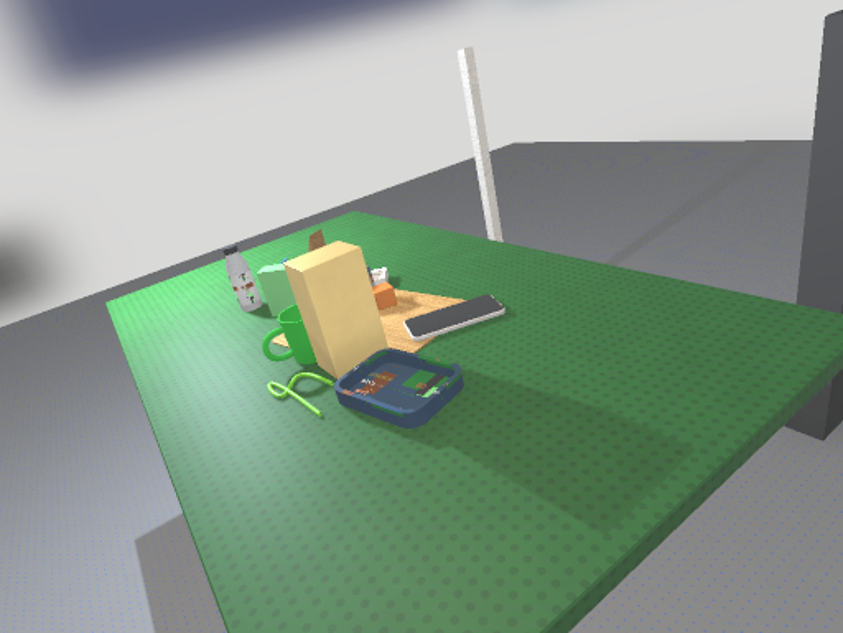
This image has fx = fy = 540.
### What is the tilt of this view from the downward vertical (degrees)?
65

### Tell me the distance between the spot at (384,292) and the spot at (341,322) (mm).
216

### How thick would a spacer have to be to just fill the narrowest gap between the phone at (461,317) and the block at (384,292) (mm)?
88

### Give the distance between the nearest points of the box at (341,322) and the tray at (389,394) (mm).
19

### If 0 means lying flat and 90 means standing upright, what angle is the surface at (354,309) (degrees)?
90

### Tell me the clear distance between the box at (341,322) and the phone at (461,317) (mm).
43

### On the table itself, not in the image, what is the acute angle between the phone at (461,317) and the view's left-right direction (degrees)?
15

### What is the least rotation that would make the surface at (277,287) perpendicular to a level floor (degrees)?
0

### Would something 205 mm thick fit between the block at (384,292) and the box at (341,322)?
Nope.

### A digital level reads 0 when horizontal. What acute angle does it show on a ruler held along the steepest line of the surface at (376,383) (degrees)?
1

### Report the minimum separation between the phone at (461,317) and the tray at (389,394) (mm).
58

